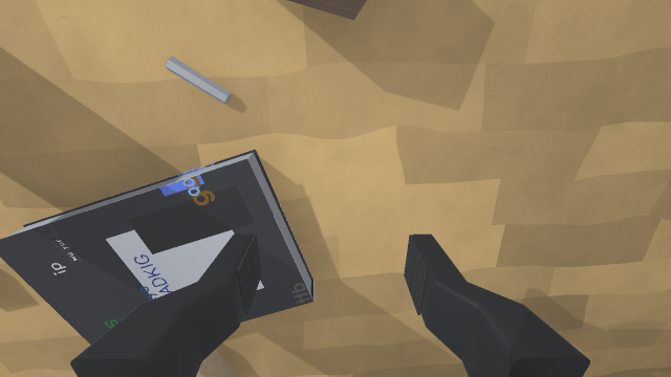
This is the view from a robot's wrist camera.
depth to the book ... 18.3 cm.
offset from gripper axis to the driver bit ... 8.2 cm left; 6.5 cm up.
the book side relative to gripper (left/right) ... Left.
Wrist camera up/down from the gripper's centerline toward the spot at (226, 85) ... Up.
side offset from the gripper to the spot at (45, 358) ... 27.4 cm left.
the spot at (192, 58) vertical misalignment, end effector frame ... 7.8 cm up.
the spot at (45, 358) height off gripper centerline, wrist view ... 18.0 cm down.
